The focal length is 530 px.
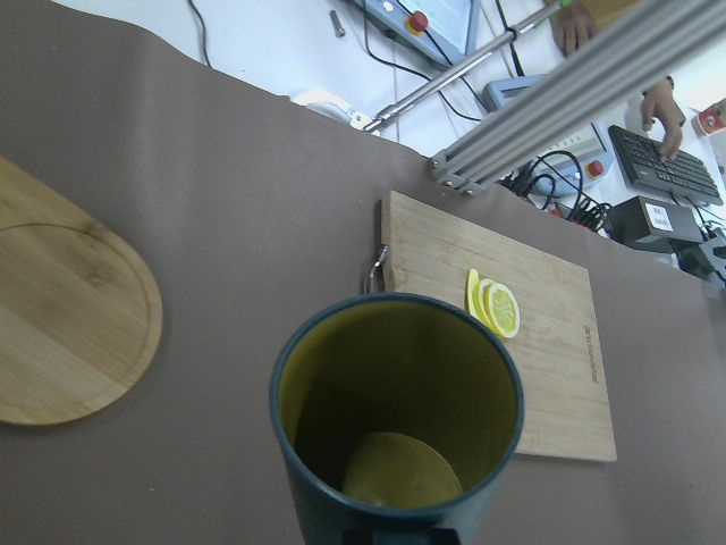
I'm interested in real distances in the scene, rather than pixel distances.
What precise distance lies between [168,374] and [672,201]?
122.4cm

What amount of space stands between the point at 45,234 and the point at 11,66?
0.133 metres

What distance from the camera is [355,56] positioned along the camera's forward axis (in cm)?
75.7

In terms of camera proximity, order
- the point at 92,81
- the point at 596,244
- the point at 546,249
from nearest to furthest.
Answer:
the point at 92,81
the point at 546,249
the point at 596,244

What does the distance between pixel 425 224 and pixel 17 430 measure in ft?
1.264

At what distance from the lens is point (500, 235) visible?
0.613 metres

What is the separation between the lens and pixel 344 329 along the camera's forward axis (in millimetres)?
170

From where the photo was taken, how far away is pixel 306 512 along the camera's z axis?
0.143m

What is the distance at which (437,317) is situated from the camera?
0.542 feet

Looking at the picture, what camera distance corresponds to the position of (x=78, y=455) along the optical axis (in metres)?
0.322

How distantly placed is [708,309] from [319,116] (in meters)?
0.788

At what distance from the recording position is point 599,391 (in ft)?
2.065

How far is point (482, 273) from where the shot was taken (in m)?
0.573

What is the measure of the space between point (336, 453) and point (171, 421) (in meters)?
0.200

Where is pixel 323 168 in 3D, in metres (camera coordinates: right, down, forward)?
(-0.039, -0.104, 0.512)

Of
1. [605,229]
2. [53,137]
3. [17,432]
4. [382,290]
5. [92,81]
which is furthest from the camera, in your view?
[605,229]

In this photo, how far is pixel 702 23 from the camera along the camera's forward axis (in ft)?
1.309

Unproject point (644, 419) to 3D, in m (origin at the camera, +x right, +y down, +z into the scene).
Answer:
(0.372, 0.190, 0.697)

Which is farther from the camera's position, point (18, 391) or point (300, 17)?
point (300, 17)

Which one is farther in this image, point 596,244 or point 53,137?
point 596,244

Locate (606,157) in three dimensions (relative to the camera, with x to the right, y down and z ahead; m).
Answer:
(0.478, -0.233, 1.039)

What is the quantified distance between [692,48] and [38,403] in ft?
1.759

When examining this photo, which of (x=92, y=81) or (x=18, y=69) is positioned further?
(x=92, y=81)
